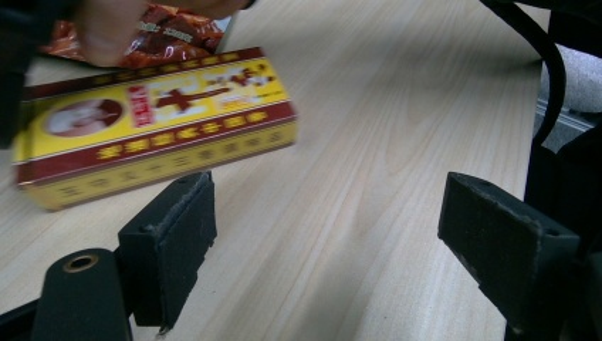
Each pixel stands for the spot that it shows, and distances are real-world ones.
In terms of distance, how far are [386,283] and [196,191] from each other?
0.10 metres

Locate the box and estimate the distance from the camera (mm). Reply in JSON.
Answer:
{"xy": [152, 121], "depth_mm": 145}

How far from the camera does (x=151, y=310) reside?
6.5 centimetres

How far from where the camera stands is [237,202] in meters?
0.15

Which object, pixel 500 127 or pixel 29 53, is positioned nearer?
pixel 29 53

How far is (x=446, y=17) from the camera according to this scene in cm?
25.8

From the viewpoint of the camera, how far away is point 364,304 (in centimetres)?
12.9

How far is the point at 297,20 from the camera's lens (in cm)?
23.7

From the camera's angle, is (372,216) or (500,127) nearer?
(372,216)

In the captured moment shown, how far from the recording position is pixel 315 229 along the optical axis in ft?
0.48

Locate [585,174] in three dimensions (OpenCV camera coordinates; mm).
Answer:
(221, 3, 238)

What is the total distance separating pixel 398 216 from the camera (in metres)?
0.15

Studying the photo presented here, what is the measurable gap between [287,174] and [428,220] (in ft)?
0.24

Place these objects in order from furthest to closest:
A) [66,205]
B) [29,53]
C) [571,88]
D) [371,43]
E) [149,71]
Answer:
[571,88] > [371,43] > [149,71] > [66,205] > [29,53]

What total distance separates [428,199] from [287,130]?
81 mm

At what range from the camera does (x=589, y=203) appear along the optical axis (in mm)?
228

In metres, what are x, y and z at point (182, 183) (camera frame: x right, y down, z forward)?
(-0.032, 0.004, 0.083)

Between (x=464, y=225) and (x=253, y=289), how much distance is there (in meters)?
0.09
